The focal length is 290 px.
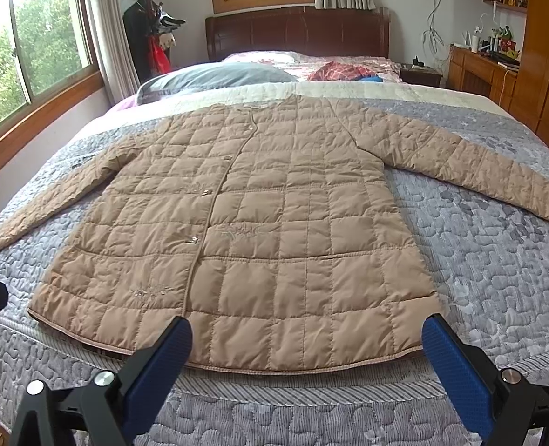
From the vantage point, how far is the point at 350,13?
6.610 ft

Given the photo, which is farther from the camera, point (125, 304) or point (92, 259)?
point (92, 259)

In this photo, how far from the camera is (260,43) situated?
232.5 centimetres

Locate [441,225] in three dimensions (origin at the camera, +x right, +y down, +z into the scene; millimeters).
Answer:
(194, 2, 292)

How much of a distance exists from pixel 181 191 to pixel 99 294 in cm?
17.4

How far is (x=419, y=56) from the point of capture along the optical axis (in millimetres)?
2194

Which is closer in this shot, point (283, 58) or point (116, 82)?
point (116, 82)

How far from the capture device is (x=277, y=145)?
1.420 feet

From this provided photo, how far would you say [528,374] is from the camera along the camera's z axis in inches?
5.92

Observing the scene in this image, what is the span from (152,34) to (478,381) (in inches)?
102.47

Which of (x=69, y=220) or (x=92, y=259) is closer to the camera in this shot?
(x=92, y=259)

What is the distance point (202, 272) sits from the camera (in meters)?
0.263

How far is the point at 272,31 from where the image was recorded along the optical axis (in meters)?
2.243

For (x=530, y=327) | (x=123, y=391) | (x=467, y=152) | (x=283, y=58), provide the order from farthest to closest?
(x=283, y=58), (x=467, y=152), (x=530, y=327), (x=123, y=391)

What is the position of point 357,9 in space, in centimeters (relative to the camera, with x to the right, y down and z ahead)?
(68.5, -196.8, 197.7)

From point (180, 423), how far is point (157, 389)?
6.04 inches

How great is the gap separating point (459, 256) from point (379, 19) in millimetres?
2698

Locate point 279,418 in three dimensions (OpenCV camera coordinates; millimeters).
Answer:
(0, 146, 177)

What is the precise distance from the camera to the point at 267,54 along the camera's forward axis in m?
2.212

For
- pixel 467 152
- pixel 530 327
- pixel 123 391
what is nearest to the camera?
pixel 123 391

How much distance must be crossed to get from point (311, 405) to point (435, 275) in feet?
0.566

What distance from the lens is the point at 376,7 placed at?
194.6 centimetres

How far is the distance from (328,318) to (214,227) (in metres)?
0.158
